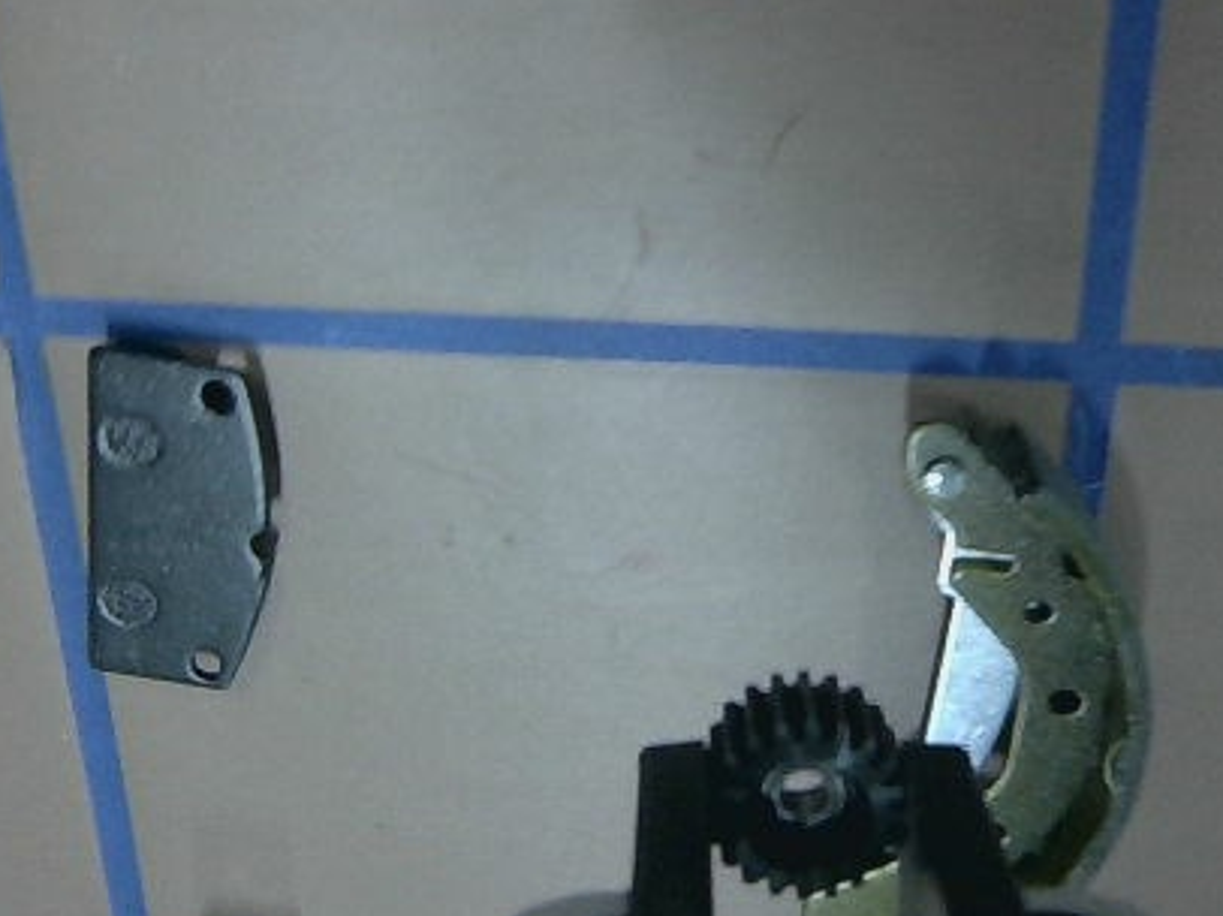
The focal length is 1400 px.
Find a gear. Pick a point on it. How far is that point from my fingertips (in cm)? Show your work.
Where the fingertips would meet: pixel (803, 832), depth ~ 16.0 cm
Gear: pixel (802, 760), depth ~ 15.7 cm
Ahead = object depth - fingertip depth = 15.7 - 16.0 = -0.3 cm
Right of the fingertips ~ 0.0 cm
Down from the fingertips ~ -0.9 cm
Total distance = sqrt(ahead**2 + right**2 + down**2) = sqrt((-0.3)**2 + 0.0**2 + (-0.9)**2) = 0.9 cm
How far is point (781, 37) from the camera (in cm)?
28.4
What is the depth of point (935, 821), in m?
0.139
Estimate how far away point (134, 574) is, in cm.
32.7
